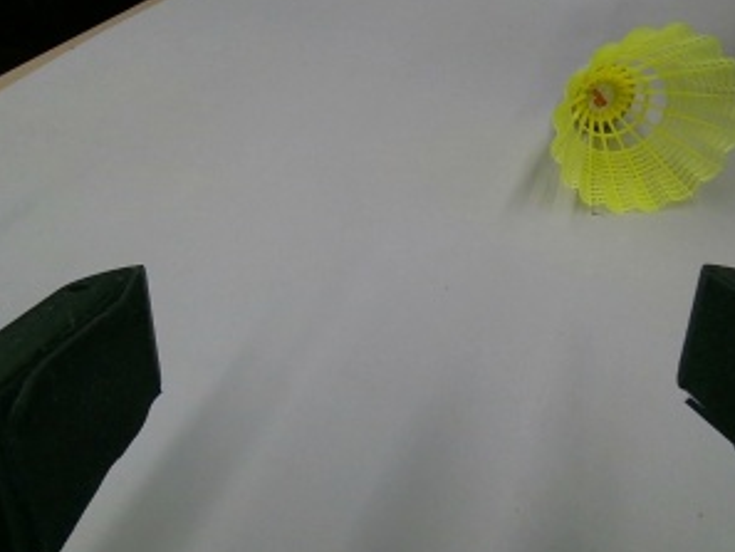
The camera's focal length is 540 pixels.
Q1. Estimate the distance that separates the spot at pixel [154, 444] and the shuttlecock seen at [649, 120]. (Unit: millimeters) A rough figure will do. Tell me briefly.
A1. Around 217 mm.

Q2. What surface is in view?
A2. A plain, pale tabletop

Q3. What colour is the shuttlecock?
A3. The shuttlecock is bright yellow.

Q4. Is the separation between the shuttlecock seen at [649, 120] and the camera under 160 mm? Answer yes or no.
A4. no

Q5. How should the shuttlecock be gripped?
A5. Gently, without crushing its skirt

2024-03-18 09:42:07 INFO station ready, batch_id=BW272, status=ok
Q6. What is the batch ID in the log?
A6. The batch ID is BW272.

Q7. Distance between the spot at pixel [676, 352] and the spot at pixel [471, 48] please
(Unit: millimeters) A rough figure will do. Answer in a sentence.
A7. They're about 236 mm apart.

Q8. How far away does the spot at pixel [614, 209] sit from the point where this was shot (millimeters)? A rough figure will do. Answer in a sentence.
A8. The spot at pixel [614, 209] sits about 205 mm away.

